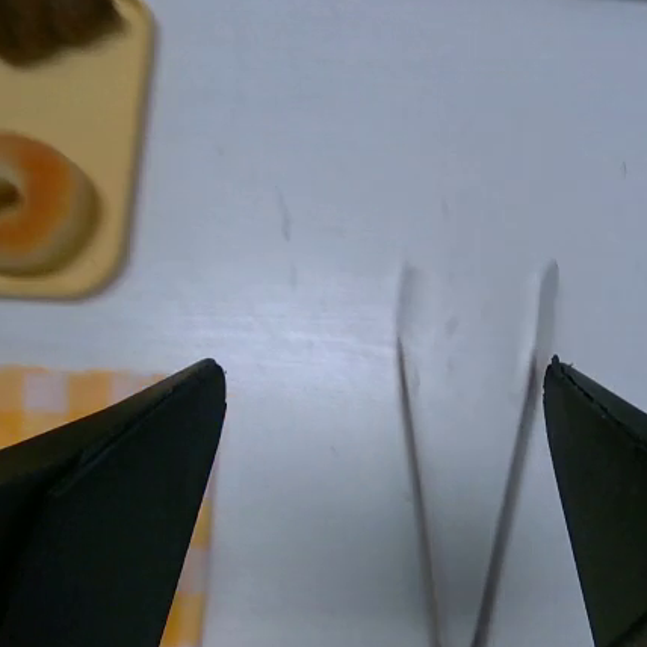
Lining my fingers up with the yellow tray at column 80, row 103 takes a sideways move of 215 mm left.
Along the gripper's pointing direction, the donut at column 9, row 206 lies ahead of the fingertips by 188 mm.
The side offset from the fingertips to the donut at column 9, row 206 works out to 235 mm left.
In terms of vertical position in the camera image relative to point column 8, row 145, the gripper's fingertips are further down.
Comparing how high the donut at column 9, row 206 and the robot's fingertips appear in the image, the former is higher.
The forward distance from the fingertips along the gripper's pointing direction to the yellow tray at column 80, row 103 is 272 mm.
